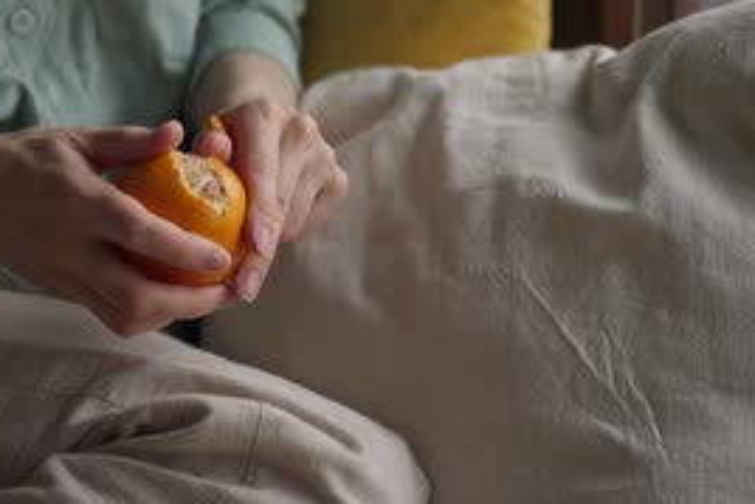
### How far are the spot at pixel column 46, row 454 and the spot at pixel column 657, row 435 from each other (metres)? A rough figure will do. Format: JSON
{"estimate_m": 0.3}

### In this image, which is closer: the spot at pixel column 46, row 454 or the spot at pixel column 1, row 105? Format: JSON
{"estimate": "spot at pixel column 46, row 454"}

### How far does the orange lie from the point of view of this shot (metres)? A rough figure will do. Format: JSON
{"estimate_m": 1.2}

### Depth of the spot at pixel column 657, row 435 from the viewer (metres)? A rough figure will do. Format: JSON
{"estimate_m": 1.2}

